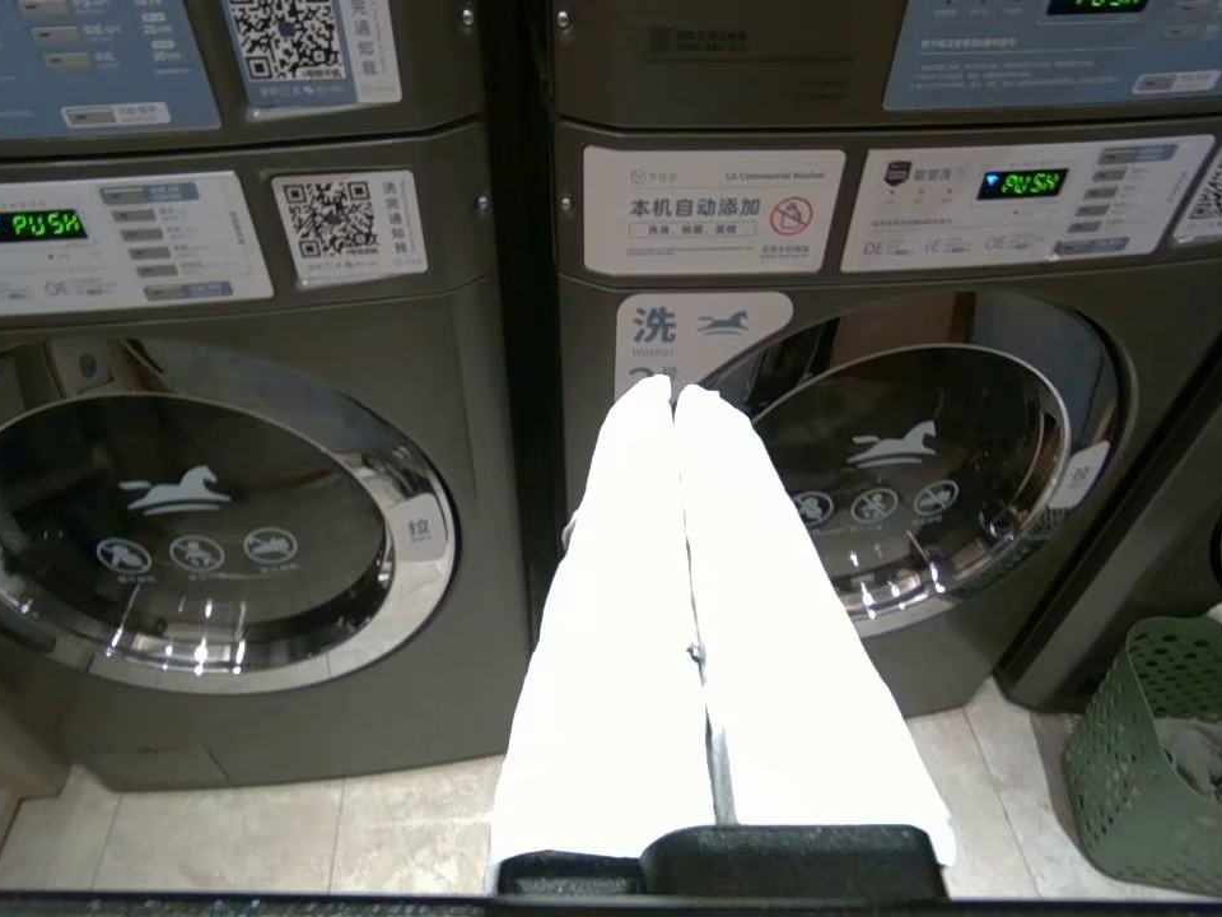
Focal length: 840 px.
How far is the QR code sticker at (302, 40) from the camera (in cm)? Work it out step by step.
Physical size ≈ 6.2 cm
Edge pixels: (238, 40), (339, 40)
Apparent size = 339 - 238 = 101 px
Distance from the camera = focal length · physical size / apparent size = 840 · 6.2 / 101 = 51.6 cm
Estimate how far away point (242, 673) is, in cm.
101.5
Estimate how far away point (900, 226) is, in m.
0.669
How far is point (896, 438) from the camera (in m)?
0.879
